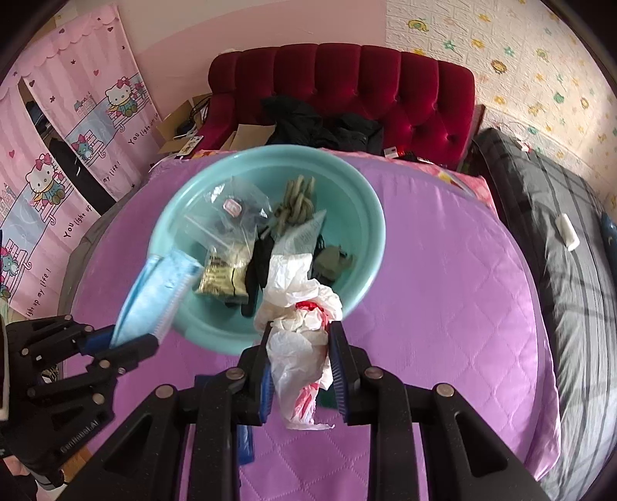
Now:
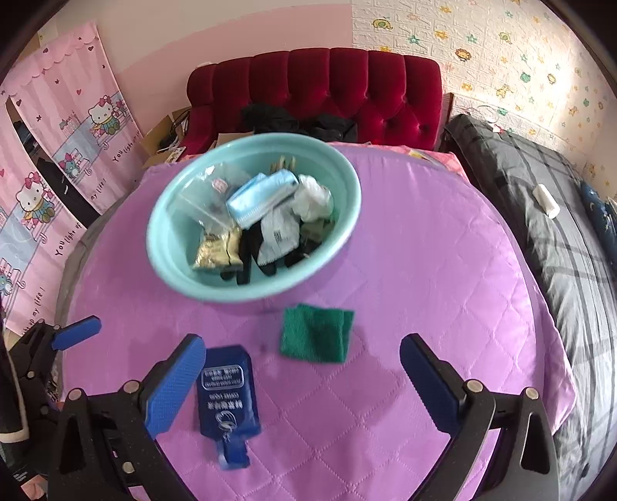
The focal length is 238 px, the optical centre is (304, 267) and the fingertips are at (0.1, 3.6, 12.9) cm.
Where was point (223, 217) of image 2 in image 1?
[231, 241]
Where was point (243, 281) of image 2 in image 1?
[248, 313]
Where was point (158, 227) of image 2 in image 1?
[160, 247]
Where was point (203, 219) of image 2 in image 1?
[209, 242]
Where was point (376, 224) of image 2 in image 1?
[396, 258]
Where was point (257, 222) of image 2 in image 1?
[267, 250]
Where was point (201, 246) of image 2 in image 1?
[206, 270]
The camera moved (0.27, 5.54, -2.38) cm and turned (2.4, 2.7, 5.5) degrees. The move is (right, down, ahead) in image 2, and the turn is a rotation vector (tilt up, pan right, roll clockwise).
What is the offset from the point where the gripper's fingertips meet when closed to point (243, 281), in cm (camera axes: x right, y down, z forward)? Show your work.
Same point in image 1: (248, 313)
Lens distortion: small
Corrected for the turn = (248, 313) rotated by (-2.4, -2.7, -5.5) degrees = (241, 330)
Disparity in y = 330 - 281 = 49 px
Pixels from centre = 330 - 267 = 63 px
Depth = (focal length · move down - pixels from centre · move ahead) / disparity = (238 · 5.54 - 63 · (-2.38)) / 49 = (1318.52 - (-149.94)) / 49 = 1468.46 / 49 = 30.0 cm
Right of the camera = (x - centre x) · depth / focal length = (243 - 304) · 30.0 / 238 = -7.7 cm
Down from the camera = (y - centre y) · depth / focal length = (281 - 267) · 30.0 / 238 = 1.8 cm
From the fingertips = (right, down, depth) - fingertips = (-7.7, 1.8, 30.0) - (0.1, 3.6, 12.9) = (-7.8, -1.8, 17.1) cm
Would the fingertips close on that exact spot? no
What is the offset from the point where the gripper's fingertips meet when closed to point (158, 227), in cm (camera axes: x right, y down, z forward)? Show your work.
Same point in image 1: (160, 247)
Lens distortion: too large to triangulate
Estimated depth ≈ 26.6 cm
Right of the camera ≈ -19.1 cm
Down from the camera ≈ -5.2 cm
From the fingertips = (right, down, depth) - fingertips = (-19.1, -5.2, 26.6) - (0.1, 3.6, 12.9) = (-19.2, -8.8, 13.7) cm
Would the fingertips close on that exact spot? no
